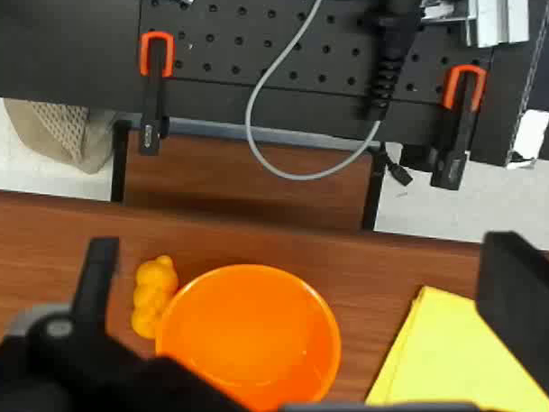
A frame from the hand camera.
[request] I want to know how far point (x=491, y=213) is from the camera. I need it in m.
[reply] Point (x=491, y=213) sits about 1.448m away.
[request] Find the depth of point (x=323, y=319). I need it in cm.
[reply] Depth: 61.2cm.
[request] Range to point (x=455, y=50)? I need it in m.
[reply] That's 0.600m.
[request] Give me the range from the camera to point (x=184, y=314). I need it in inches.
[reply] Estimated at 24.2in.
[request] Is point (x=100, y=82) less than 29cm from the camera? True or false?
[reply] false
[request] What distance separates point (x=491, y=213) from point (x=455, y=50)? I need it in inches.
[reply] Best guess: 35.8in.
